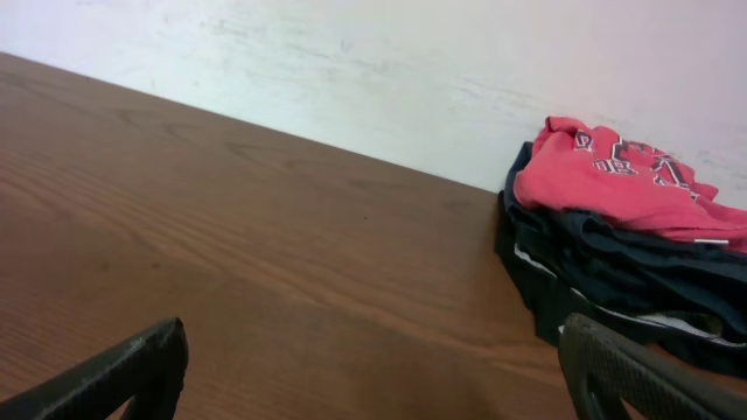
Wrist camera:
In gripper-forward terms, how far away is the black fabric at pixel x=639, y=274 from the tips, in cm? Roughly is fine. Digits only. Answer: 21
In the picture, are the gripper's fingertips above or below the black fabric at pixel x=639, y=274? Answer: below
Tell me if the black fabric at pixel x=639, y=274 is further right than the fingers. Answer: yes
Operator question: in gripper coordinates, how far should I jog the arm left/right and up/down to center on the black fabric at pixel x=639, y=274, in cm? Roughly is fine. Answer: right by 24, then down by 12
